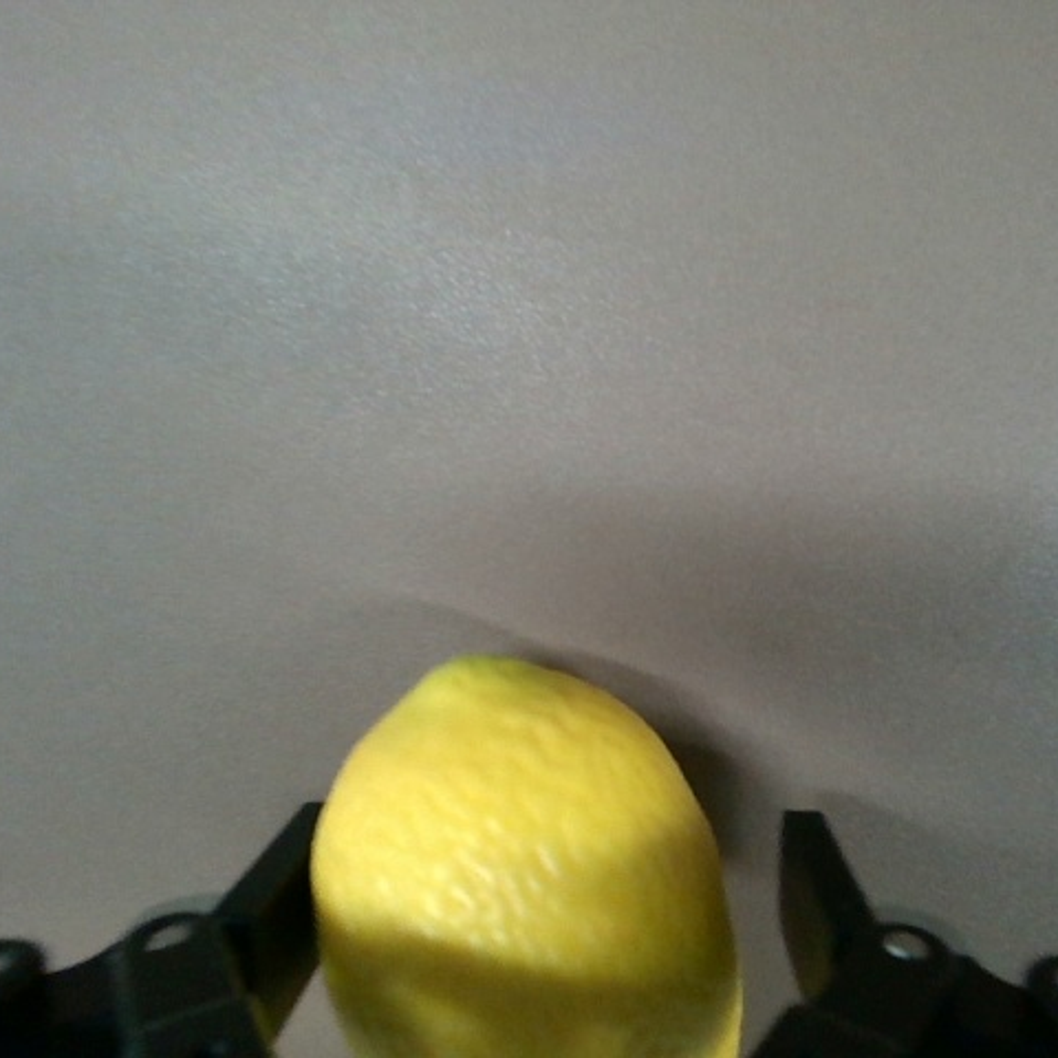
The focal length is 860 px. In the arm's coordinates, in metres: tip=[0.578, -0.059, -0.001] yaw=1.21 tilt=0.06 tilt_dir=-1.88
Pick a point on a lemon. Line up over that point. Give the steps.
Lemon: at (527, 871)
Where the gripper would land: (563, 861)
Error right in the image ≈ 0.002 m
Error up in the image ≈ 0.023 m
Image right, in the arm's axes = (cos(yaw), sin(yaw)) = (cos(1.21), sin(1.21)) = (0.353, 0.936)
Image up, in the arm's axes = (-sin(yaw), cos(yaw)) = (-0.936, 0.353)
Move = error right * image right + error up * image up = 0.002 * (0.353, 0.936) + 0.023 * (-0.936, 0.353) = (-0.021, 0.010) m
Target = tip + move = (0.578, -0.059) + (-0.021, 0.010) = (0.557, -0.049) m
Distance to move = sqrt((-0.021)^2 + 0.010^2) = 0.023 m
Already lined up (within 0.02 m)? 0.023 >= 0.02, so no
